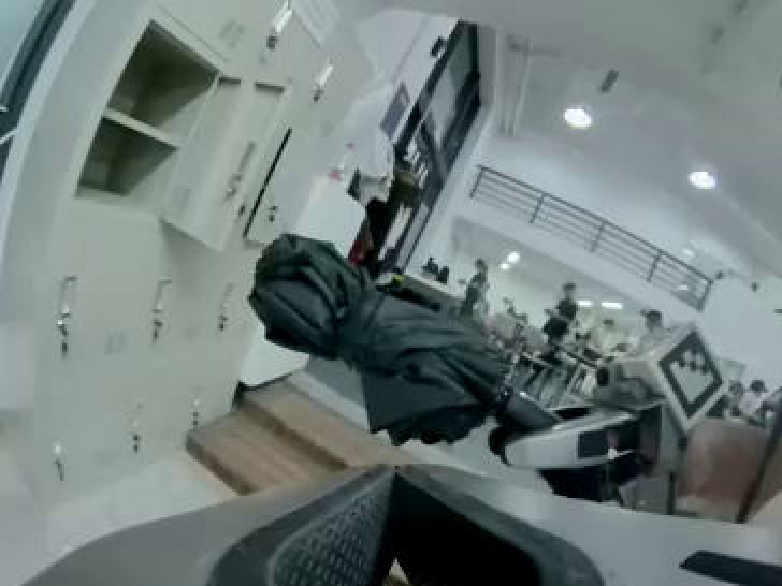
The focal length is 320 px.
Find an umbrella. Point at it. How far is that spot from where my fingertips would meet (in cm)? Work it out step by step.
Where the fingertips would meet: pixel (404, 456), depth ≈ 11.0 cm
Umbrella: pixel (432, 378), depth ≈ 22.1 cm
Ahead = object depth − fingertip depth = 22.1 − 11.0 = 11.1 cm
Right of the fingertips ≈ 2.7 cm
Down from the fingertips ≈ -0.4 cm
Total distance = √(ahead² + right² + down²) = √(11.1² + 2.7² + (-0.4)²) = 11.4 cm
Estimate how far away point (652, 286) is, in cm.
516.2
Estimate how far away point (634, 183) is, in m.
5.18
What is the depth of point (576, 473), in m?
0.23
